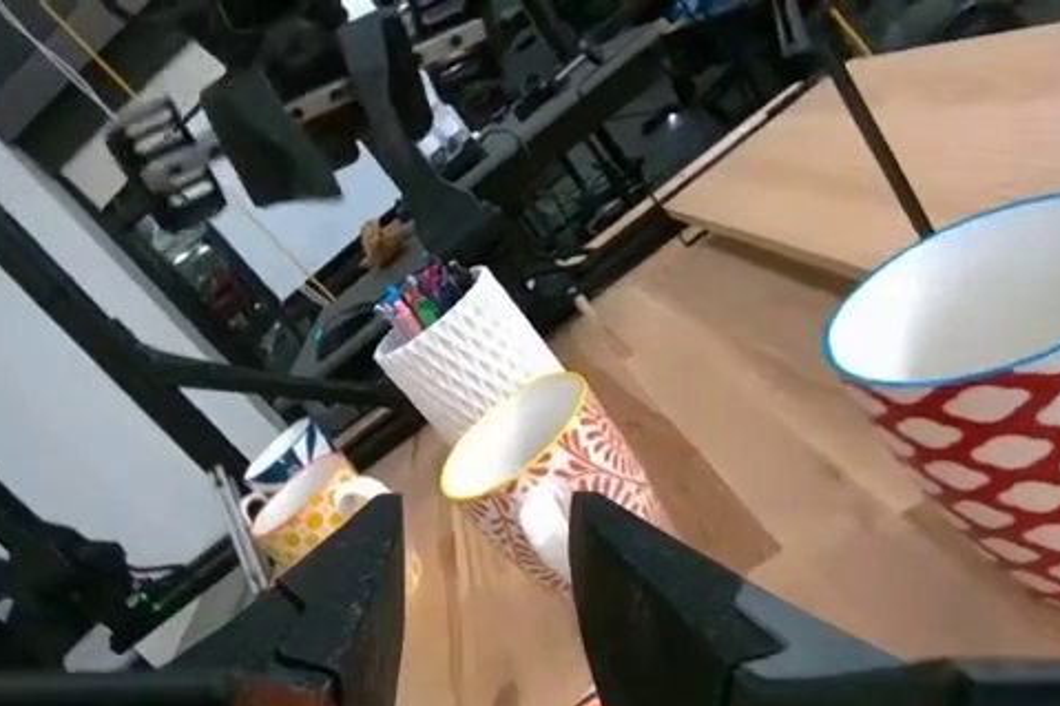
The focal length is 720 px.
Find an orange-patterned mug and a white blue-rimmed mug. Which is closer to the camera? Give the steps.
Orange-patterned mug: at (556, 461), depth ≈ 30.4 cm
White blue-rimmed mug: at (974, 330), depth ≈ 22.9 cm
Comparison: 22.9 < 30.4
Closer to the camera: white blue-rimmed mug
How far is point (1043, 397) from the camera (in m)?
0.171
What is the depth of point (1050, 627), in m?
0.224
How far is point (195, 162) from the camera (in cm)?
32.7
